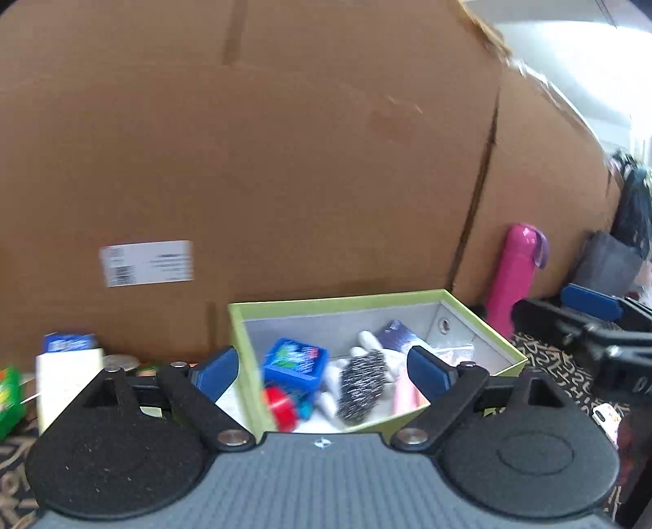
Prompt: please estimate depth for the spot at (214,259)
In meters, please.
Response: Approx. 0.266 m.

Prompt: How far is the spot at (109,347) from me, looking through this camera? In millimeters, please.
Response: Approx. 253 mm.

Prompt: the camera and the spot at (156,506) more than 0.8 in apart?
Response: Yes.

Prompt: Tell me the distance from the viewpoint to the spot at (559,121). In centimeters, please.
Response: Approx. 37.0 cm.

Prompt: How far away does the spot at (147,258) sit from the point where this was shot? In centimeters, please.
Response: Approx. 23.7 cm.

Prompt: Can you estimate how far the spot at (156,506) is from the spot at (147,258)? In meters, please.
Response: Approx. 0.244 m.

